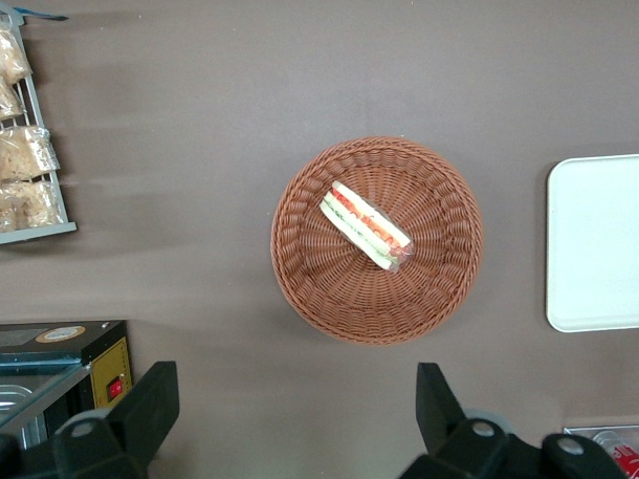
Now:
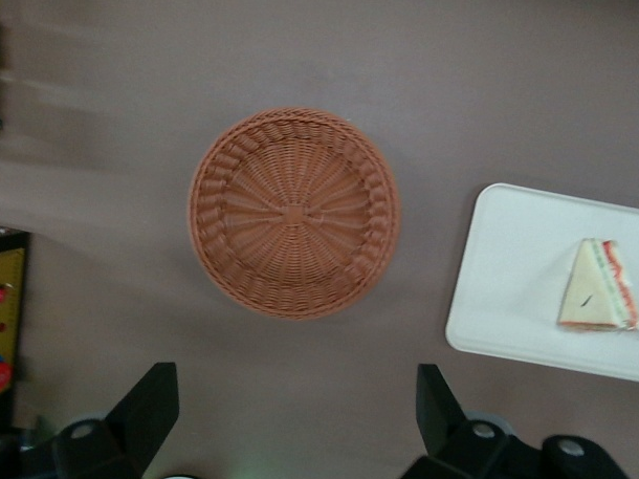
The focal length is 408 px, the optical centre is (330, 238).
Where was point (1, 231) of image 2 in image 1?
[103, 326]
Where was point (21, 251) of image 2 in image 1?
[123, 339]
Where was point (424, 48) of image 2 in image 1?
[460, 47]
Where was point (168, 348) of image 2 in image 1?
[279, 398]
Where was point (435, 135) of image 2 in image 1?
[491, 129]
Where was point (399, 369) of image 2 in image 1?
[509, 365]
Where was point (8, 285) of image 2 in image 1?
[122, 375]
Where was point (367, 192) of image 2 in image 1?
[438, 201]
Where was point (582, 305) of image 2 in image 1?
out of view
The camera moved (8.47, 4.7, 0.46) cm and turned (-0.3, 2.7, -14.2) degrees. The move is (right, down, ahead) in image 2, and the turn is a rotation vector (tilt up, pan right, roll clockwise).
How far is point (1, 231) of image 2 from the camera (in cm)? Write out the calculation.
Same point in image 1: (103, 326)
Lens distortion: small
Corrected for the turn = (103, 326) rotated by (0.3, -2.7, 14.2) degrees = (62, 264)
Parallax in x = 62 - 1 = 61 px
Pixels from centre = 62 - 330 = -268 px
Depth = (focal length * move right - pixels from centre * move ahead) / parallax = (408 * 8.47 - (-268) * 0.46) / 61 = (3455.76 - (-123.28)) / 61 = 3579.04 / 61 = 58.7 cm
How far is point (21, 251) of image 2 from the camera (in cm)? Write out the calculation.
Same point in image 1: (123, 339)
Lens distortion: small
Corrected for the turn = (123, 339) rotated by (0.3, -2.7, 14.2) degrees = (80, 282)
Parallax in x = 80 - 21 = 59 px
Pixels from centre = 80 - 330 = -250 px
Depth = (focal length * move right - pixels from centre * move ahead) / parallax = (408 * 8.47 - (-250) * 0.46) / 59 = (3455.76 - (-115)) / 59 = 3570.76 / 59 = 60.5 cm
